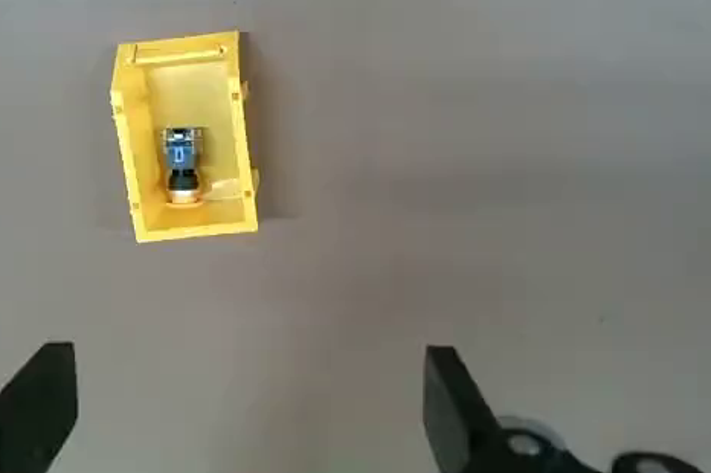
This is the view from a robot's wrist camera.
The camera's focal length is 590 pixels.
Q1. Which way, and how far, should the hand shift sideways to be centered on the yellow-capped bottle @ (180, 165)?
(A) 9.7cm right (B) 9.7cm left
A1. B

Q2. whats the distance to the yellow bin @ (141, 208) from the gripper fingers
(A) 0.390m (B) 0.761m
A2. A

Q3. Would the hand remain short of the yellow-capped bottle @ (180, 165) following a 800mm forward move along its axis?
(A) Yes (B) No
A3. B

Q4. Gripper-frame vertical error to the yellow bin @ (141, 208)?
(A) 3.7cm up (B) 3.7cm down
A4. B

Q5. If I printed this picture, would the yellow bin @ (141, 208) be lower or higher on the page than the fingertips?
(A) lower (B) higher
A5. B

